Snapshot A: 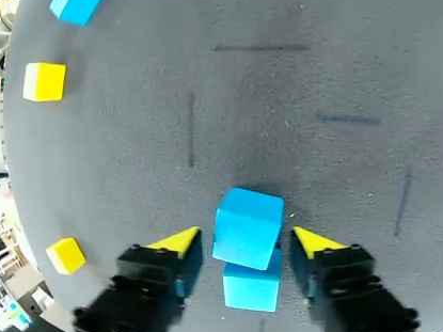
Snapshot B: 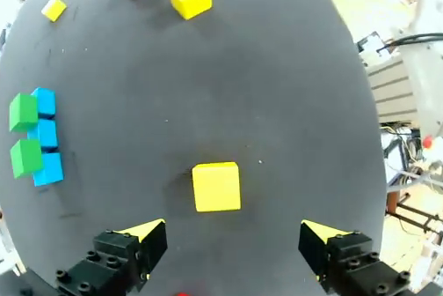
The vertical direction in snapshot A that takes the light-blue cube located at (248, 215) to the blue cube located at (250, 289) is down.
